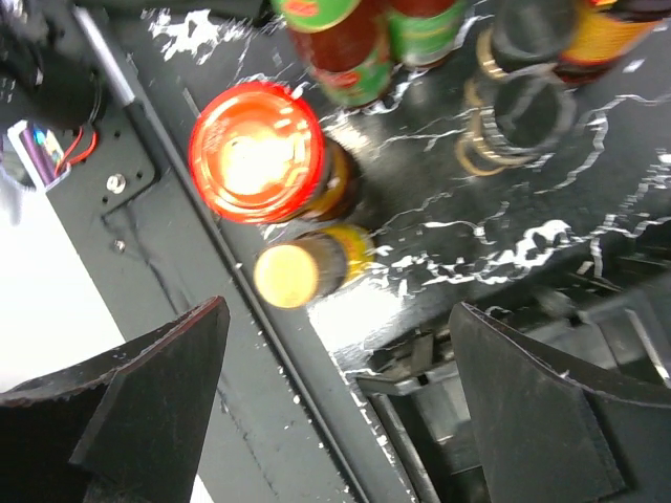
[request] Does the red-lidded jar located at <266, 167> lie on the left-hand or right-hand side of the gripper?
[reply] left
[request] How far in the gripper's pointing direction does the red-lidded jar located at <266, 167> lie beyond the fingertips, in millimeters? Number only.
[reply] 72
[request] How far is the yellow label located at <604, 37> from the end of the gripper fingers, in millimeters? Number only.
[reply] 197
